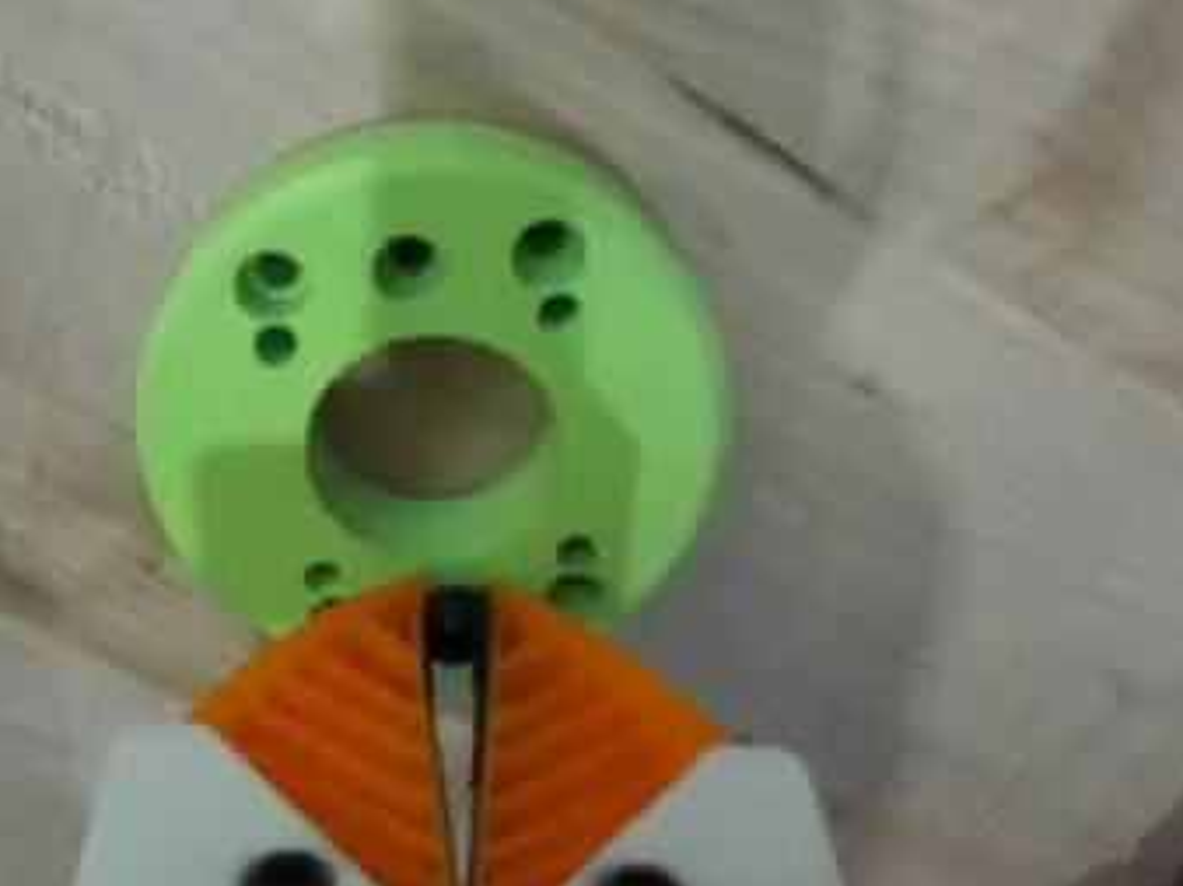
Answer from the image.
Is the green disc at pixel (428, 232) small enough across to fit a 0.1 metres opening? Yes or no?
Yes
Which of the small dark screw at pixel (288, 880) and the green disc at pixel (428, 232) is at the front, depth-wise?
The small dark screw, it seems.
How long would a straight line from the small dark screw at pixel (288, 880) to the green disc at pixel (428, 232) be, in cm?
Best guess: 8.6 centimetres.
